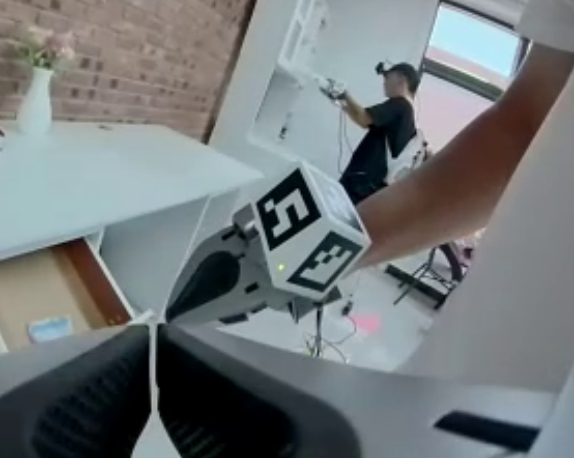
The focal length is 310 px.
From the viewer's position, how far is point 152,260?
137.6cm

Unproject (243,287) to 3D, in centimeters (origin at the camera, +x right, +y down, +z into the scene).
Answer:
(-3.8, 5.4, 29.4)

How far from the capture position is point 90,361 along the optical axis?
0.08 m

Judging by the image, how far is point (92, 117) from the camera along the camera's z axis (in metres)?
1.15

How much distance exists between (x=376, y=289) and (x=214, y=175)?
2.33 meters

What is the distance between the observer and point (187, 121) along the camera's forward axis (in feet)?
6.43

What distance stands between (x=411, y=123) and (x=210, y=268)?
200.8cm

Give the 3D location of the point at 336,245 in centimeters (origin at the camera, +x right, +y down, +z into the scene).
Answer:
(3.7, 1.3, 25.2)

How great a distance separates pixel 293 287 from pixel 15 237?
475 millimetres

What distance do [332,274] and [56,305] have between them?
2.273ft

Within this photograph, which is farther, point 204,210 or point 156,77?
point 156,77

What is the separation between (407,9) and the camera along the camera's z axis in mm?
2985

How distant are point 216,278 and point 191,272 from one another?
2.7cm

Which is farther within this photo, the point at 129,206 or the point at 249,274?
the point at 129,206

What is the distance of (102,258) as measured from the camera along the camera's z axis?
1456 mm

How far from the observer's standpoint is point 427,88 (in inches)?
139.37

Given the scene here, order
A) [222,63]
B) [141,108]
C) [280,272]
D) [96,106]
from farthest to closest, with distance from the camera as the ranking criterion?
[222,63]
[141,108]
[96,106]
[280,272]

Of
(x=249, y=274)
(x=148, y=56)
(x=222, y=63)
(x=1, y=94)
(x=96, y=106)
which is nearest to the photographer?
(x=249, y=274)

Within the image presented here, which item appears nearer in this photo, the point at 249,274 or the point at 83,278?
the point at 249,274

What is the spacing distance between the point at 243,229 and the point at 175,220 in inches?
43.22

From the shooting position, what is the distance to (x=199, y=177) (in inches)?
45.12

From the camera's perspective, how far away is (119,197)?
27.88 inches

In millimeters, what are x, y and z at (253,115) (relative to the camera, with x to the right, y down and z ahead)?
(-201, -795, 2136)
